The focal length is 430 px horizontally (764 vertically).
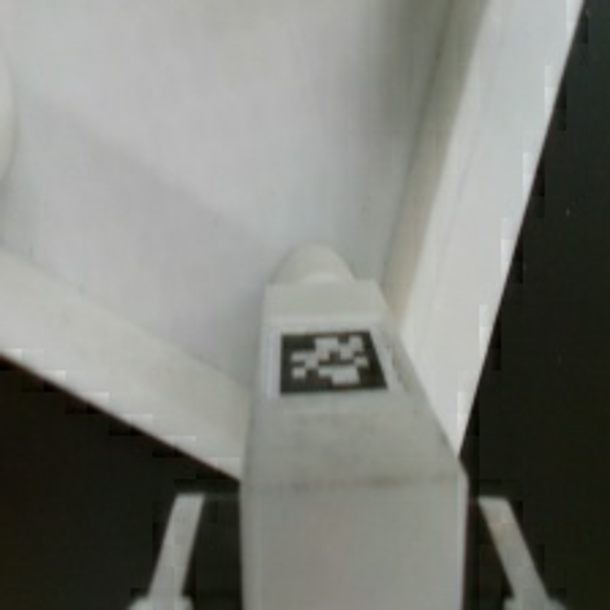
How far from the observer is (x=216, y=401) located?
0.137 meters

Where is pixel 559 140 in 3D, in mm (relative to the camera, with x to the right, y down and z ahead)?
(89, -32, 154)

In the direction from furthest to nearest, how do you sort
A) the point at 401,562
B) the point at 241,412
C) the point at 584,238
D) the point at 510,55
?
the point at 584,238
the point at 241,412
the point at 510,55
the point at 401,562

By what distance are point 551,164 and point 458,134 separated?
0.184ft

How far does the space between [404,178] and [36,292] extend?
0.119m

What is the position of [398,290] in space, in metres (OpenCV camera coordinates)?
(0.028, -0.002, 0.132)

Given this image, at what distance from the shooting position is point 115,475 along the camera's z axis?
0.500 feet

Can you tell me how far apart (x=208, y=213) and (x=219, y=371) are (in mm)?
31

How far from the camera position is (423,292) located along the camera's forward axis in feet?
0.413

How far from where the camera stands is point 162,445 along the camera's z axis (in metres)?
0.153

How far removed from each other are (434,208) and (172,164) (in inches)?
3.25

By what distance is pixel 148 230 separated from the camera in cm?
14.2

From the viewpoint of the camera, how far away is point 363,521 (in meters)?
0.061

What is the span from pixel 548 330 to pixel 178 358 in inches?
5.36

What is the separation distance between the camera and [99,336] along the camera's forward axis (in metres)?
0.131

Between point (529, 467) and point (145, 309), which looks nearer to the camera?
point (145, 309)

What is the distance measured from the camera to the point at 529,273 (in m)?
0.160

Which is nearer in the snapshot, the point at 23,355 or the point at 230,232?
the point at 23,355

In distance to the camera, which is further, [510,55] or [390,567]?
[510,55]

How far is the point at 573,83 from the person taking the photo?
0.499ft

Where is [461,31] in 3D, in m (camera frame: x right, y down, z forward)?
(0.045, -0.045, 0.128)

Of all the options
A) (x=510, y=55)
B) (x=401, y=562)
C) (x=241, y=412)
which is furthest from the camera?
(x=241, y=412)

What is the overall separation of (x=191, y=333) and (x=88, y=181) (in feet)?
0.139
